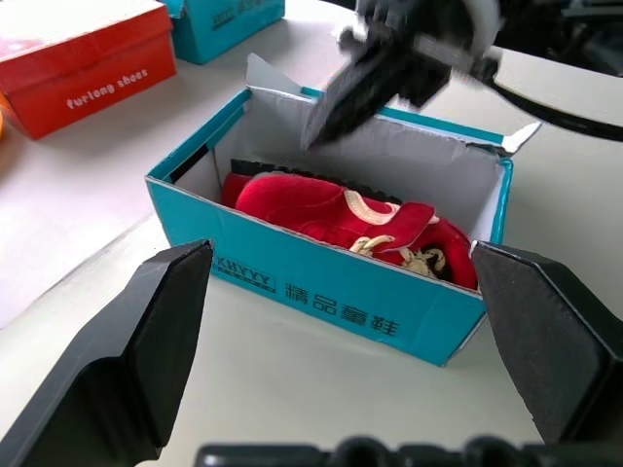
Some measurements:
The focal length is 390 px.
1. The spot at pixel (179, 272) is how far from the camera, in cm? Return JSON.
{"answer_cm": 7.8}
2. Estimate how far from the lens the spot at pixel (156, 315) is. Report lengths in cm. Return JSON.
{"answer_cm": 6.7}
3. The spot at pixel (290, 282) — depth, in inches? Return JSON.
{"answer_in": 10.1}
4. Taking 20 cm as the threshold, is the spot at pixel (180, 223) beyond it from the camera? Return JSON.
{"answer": true}
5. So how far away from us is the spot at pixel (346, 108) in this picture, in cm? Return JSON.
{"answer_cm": 21.9}
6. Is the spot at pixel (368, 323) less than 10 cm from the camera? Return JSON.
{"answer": false}
